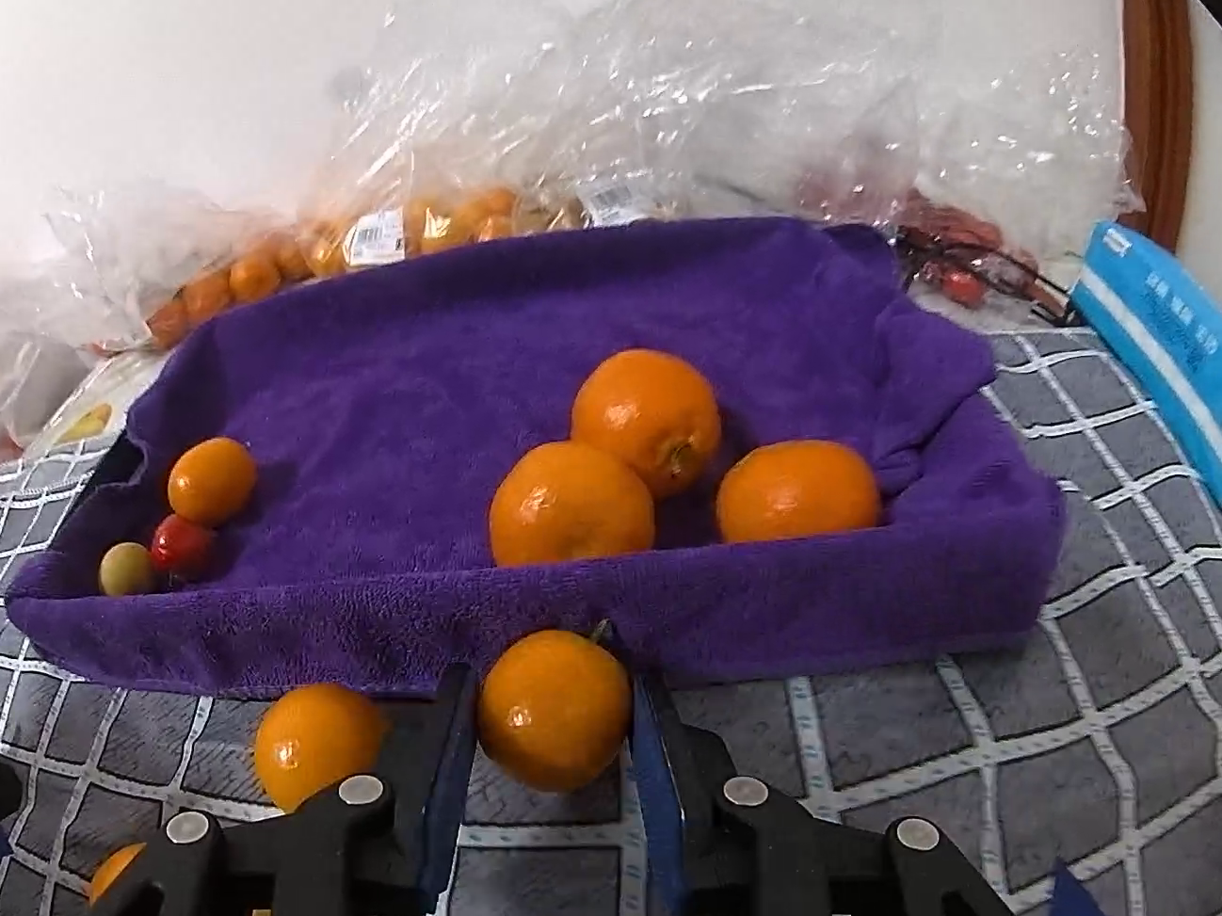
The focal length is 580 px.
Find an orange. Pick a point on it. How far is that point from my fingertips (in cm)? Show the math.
Where the fingertips would meet: at (558, 695), depth ≈ 12.9 cm
Orange: at (570, 502), depth ≈ 13.1 cm
Forward = object depth - fingertip depth = 13.1 - 12.9 = 0.2 cm
Right of the fingertips ≈ 0.3 cm
Down from the fingertips ≈ -4.4 cm
Total distance = sqrt(forward^2 + right^2 + down^2) = sqrt(0.2^2 + 0.3^2 + (-4.4)^2) = 4.4 cm
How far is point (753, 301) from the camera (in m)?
0.237
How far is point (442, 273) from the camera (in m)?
0.264
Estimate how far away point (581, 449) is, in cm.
13.7
